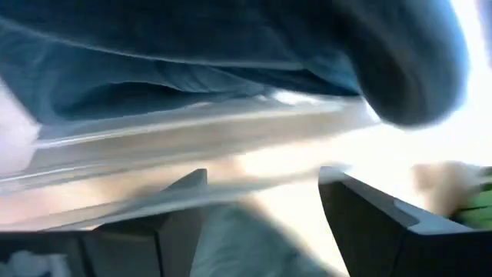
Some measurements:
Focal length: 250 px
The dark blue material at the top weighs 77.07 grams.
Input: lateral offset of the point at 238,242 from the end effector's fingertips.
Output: Left: 1.5 cm.
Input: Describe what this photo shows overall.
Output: This is a blurry close-up with dark blue, fabric-like material across the top and pale surfaces beneath it. Two black gripper fingers reach in from the bottom edge. There is a dark greyish-green area between and below the fingers, and a patch of green at the right edge.
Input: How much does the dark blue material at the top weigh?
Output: 77.07 grams
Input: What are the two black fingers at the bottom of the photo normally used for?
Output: They are normally used to grip and pick things up.
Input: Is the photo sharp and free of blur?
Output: No, much of it is blurry.
